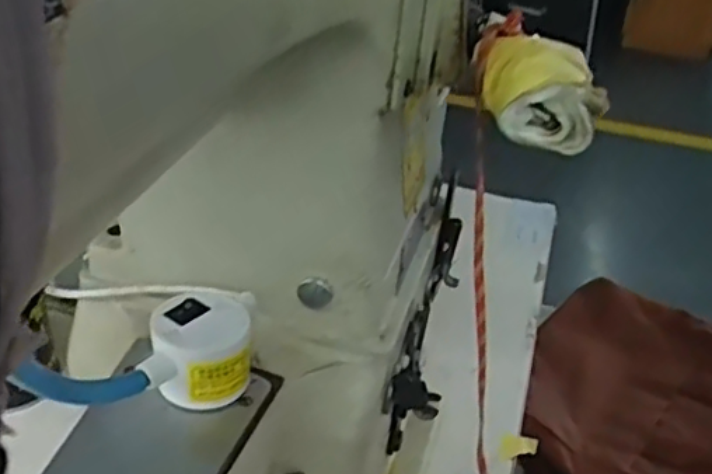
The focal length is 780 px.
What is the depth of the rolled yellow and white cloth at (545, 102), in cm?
27.0
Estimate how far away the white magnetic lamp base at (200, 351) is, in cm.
29.9
